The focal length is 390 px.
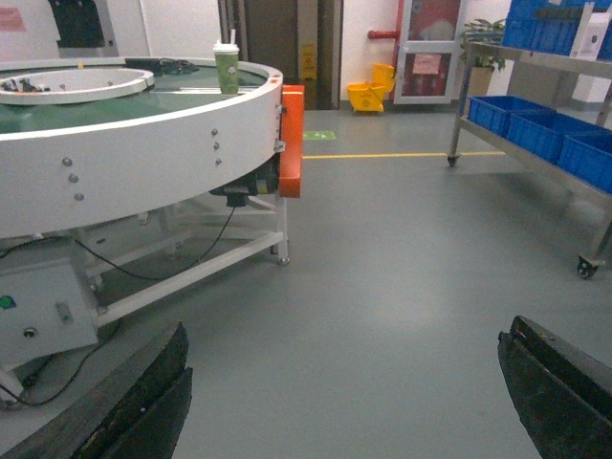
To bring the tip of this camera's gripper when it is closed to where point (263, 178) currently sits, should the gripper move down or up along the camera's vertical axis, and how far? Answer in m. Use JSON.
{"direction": "up", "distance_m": 0.258}

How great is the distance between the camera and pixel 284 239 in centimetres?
184.9

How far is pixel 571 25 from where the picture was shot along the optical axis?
76.63 inches

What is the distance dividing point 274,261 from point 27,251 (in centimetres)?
103.5

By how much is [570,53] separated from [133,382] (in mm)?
2484

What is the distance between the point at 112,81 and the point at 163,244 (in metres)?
0.773

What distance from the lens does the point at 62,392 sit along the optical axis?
1.261 metres

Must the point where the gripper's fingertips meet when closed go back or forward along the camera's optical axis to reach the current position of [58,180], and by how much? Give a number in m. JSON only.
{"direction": "forward", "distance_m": 0.807}

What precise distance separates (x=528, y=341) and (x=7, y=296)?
1310 millimetres

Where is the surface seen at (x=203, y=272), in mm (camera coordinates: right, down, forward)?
(-452, 135, 1567)

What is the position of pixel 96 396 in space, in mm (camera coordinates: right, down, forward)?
(-41, 30, 73)

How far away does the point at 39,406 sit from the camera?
1.216 metres

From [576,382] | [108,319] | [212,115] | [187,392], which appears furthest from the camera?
[108,319]

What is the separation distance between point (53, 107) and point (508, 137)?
234.6 cm

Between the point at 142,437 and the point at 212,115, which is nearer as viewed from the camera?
the point at 142,437

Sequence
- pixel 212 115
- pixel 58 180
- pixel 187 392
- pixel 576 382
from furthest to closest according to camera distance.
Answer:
pixel 212 115 → pixel 58 180 → pixel 187 392 → pixel 576 382

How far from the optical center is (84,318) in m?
1.172

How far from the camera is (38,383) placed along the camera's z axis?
4.240ft

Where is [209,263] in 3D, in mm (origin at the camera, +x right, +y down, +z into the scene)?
(-432, 102, 1594)

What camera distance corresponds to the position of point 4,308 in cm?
105.5

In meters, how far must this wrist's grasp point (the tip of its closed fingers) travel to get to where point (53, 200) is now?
1.043

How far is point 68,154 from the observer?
2.935ft

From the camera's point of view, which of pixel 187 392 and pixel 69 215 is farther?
pixel 69 215

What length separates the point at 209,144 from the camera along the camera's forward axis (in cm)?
112.1

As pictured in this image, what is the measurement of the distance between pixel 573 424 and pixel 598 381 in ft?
0.046

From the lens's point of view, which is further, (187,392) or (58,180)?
(58,180)

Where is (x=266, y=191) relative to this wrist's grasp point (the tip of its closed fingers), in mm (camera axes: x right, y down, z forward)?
(-202, -210, 1441)
